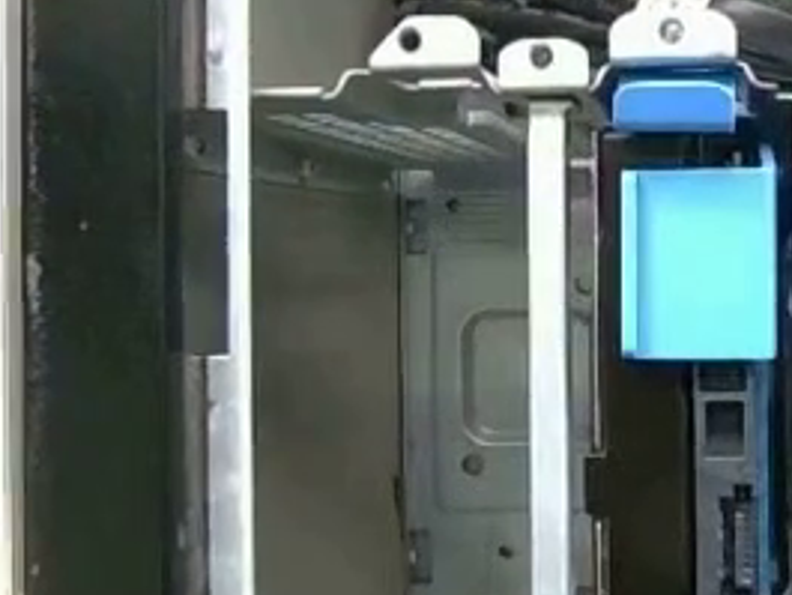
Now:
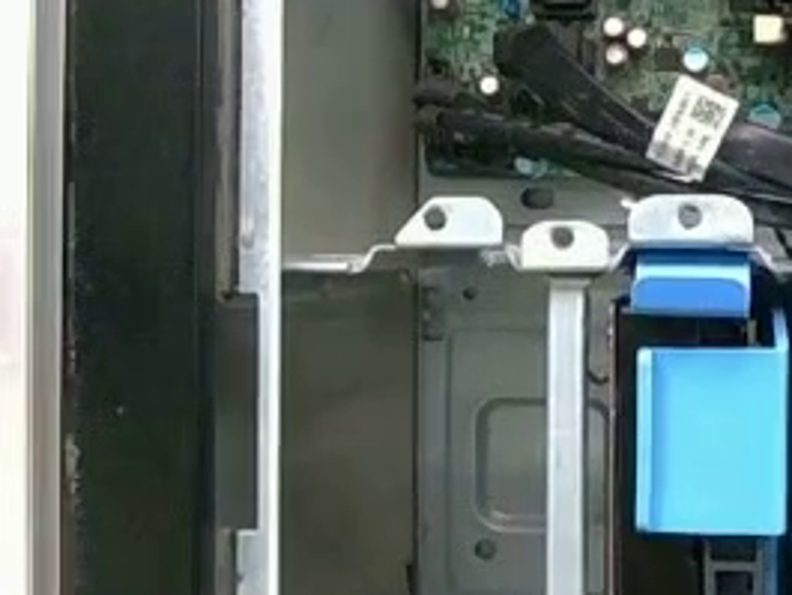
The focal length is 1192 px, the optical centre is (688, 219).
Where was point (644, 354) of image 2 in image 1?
[627, 175]
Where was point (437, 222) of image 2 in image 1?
[412, 43]
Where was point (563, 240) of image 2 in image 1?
[541, 60]
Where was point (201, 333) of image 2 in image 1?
[167, 146]
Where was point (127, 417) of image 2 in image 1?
[91, 233]
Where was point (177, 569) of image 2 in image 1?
[145, 391]
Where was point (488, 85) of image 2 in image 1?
out of view
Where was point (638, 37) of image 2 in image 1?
out of view
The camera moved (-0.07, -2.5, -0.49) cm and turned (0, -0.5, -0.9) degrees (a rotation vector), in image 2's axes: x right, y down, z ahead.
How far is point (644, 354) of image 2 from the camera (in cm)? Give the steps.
Match in image 1: (627, 175)
Lens distortion: small
With the camera's turn undone = (627, 175) rotated by (0, 0.5, 0.9) degrees = (638, 174)
Parallax in y = 174 - 354 = -180 px
Pixels from centre = 174 - 219 = -45 px
Depth = (focal length · move down - pixels from centre · move ahead) / parallax = (1192 · (-2.5) - (-45) · (-0.49)) / (-180) = (-2980 - 22.05) / (-180) = -3002.05 / (-180) = 16.7 cm
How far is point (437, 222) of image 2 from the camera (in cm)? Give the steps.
Match in image 1: (412, 43)
Lens distortion: small
With the camera's turn undone = (412, 43) rotated by (0, 0.5, 0.9) degrees = (426, 39)
Parallax in y = 39 - 222 = -183 px
Pixels from centre = 39 - 219 = -180 px
Depth = (focal length · move down - pixels from centre · move ahead) / parallax = (1192 · (-2.5) - (-180) · (-0.49)) / (-183) = (-2980 - 88.2) / (-183) = -3068.2 / (-183) = 16.8 cm
